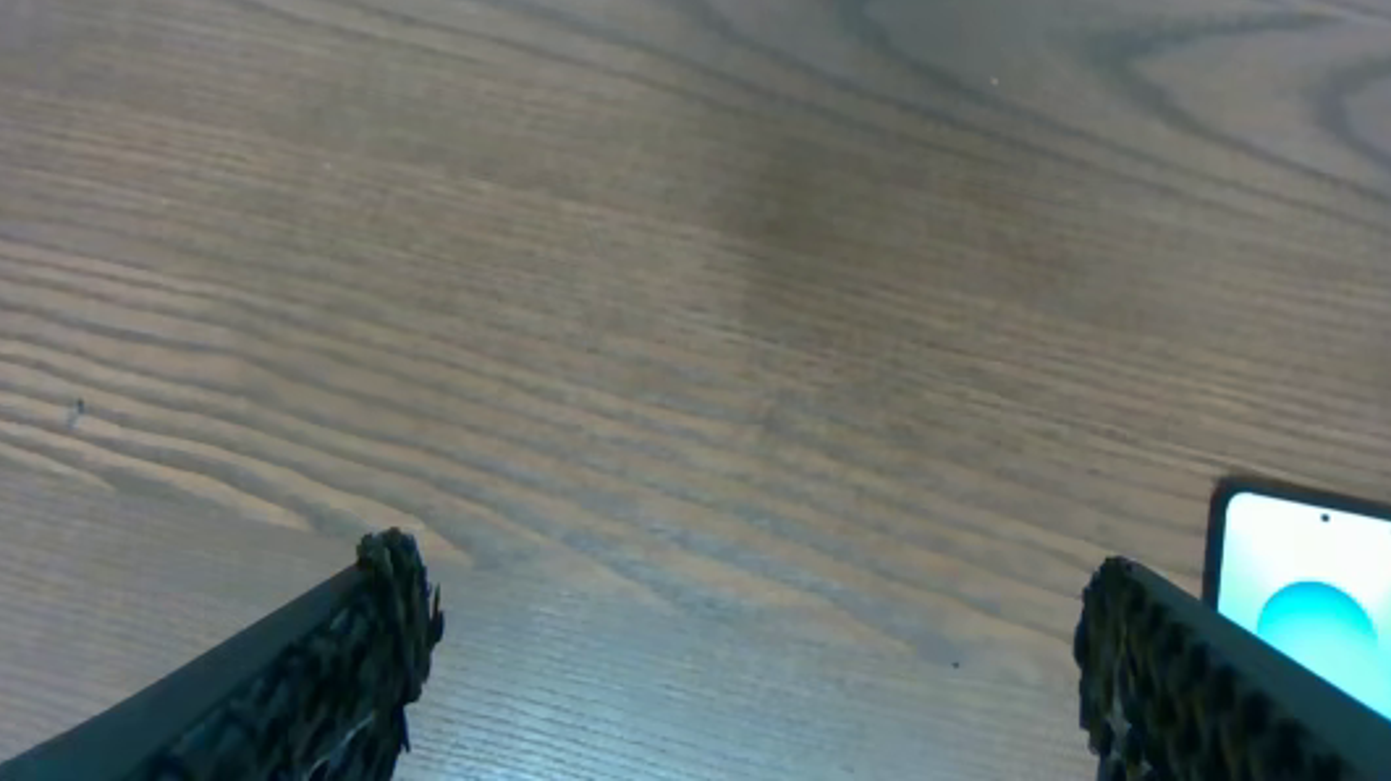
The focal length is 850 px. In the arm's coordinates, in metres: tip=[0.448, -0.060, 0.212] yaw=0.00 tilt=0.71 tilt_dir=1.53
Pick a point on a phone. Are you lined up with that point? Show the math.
Phone: pixel (1316, 559)
Spot straight below the gripper: (726, 554)
Offset right in the picture ≈ 0.209 m
Offset up in the picture ≈ -0.001 m
Picture right, in the arm's axes = (cos(yaw), sin(yaw)) = (cos(0.00), sin(0.00)) = (1.000, 0.000)
Picture up, in the arm's axes = (-sin(yaw), cos(yaw)) = (0.000, 1.000)
Move = offset right · picture right + offset up · picture up = 0.209 · (1.000, 0.000) + (-0.001) · (0.000, 1.000) = (0.209, -0.001) m
Target = tip + move = (0.448, -0.060) + (0.209, -0.001) = (0.657, -0.061) m
Length of the move = √(0.209² + (-0.001)²) = 0.209 m
Lined up (within 0.02 m)? 0.209 ≥ 0.02, so no
